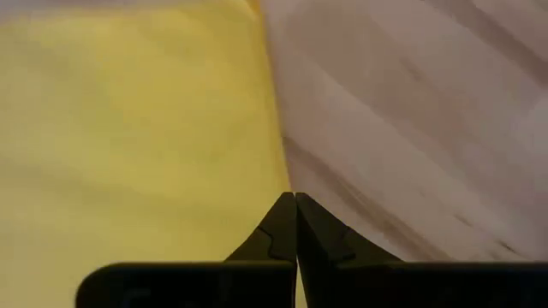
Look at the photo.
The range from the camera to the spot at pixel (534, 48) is 171 millimeters.
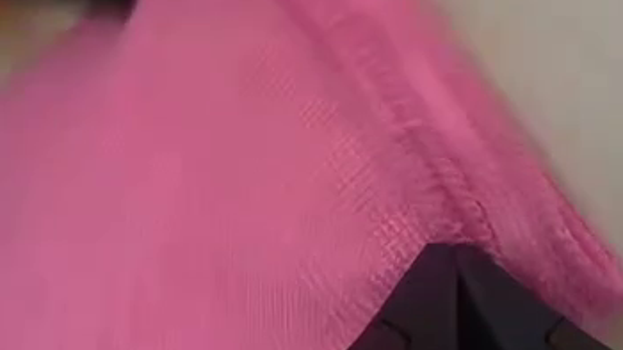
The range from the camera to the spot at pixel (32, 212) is 198 millimeters.
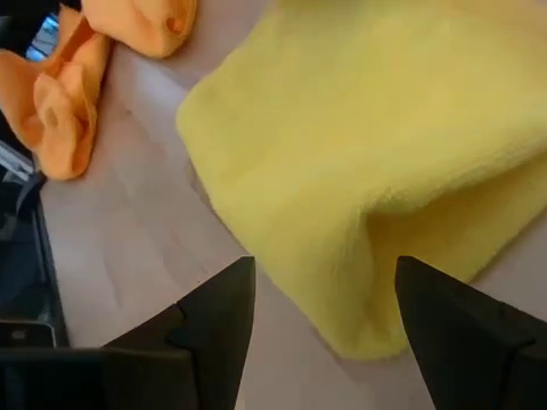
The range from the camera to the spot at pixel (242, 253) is 193 millimeters.
